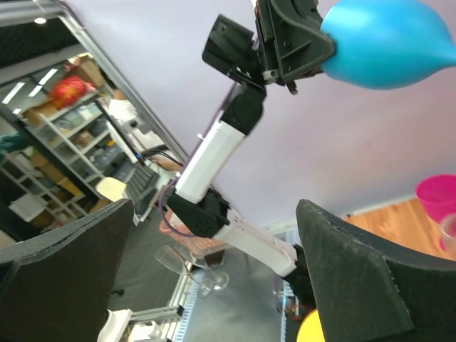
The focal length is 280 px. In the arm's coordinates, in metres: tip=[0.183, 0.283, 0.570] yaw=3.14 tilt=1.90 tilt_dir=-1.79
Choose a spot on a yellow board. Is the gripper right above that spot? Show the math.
Yellow board: at (311, 331)
Spot straight below the gripper: below the image
Error right in the image ~ -0.027 m
Error up in the image ~ 0.064 m
Image right, in the arm's axes = (cos(yaw), sin(yaw)) = (cos(3.14), sin(3.14)) = (-1.000, 0.002)
Image up, in the arm's axes = (-sin(yaw), cos(yaw)) = (-0.002, -1.000)
Move = error right * image right + error up * image up = -0.027 * (-1.000, 0.002) + 0.064 * (-0.002, -1.000) = (0.027, -0.064) m
Target = tip + move = (0.183, 0.283) + (0.027, -0.064) = (0.210, 0.219) m
Length of the move = sqrt(0.027**2 + (-0.064)**2) = 0.069 m
Lined up (within 0.02 m)? 0.069 >= 0.02, so no
